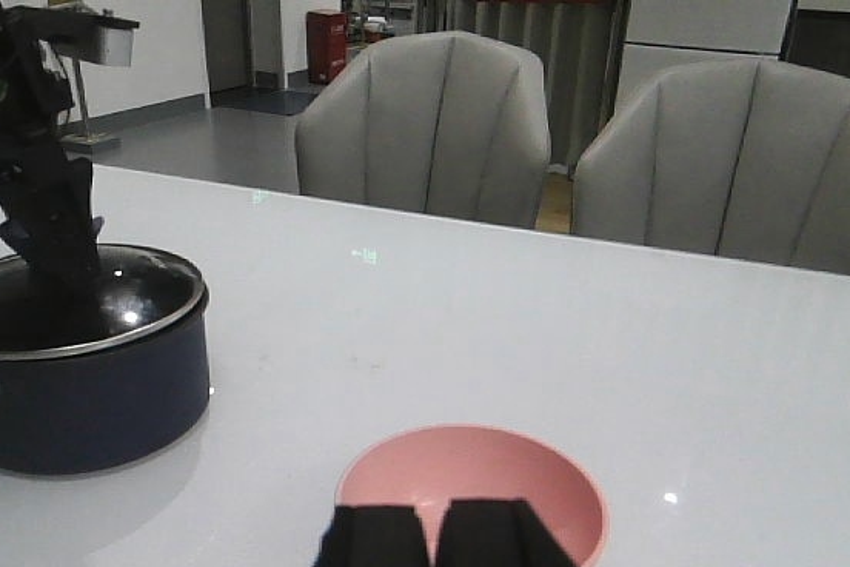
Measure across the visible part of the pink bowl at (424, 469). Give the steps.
Real size ≈ 13.3 cm
Edge pixels: (341, 480), (603, 504)
Size in pixels = √((603 - 341)² + (504 - 480)²) = 263 px
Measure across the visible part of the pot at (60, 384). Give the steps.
Real size ≈ 11.2 cm
Edge pixels: (67, 291), (67, 473)
Size in pixels = 473 - 291 = 182 px
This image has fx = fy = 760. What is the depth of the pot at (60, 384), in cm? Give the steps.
Distance from the camera = focal length × real size / size in pixels = 760 × 11.2 / 182 = 46.8 cm
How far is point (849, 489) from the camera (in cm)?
49.1
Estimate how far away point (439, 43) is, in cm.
142.6
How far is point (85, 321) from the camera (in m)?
0.459
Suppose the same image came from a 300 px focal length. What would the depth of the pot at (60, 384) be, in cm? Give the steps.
Distance from the camera = focal length × real size / size in pixels = 300 × 11.2 / 182 = 18.5 cm
